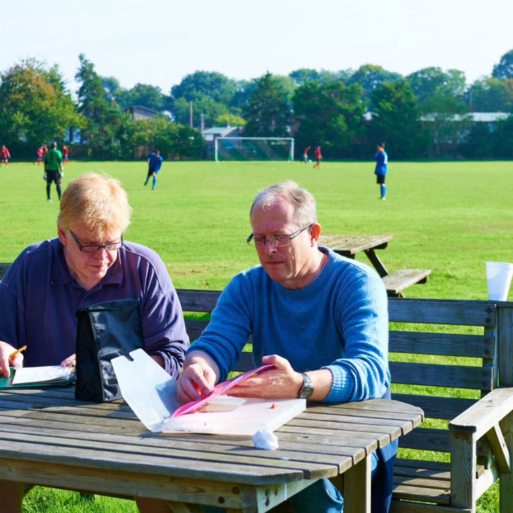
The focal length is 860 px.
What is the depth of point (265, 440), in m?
2.277
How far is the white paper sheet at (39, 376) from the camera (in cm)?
319.9
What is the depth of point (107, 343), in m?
2.904
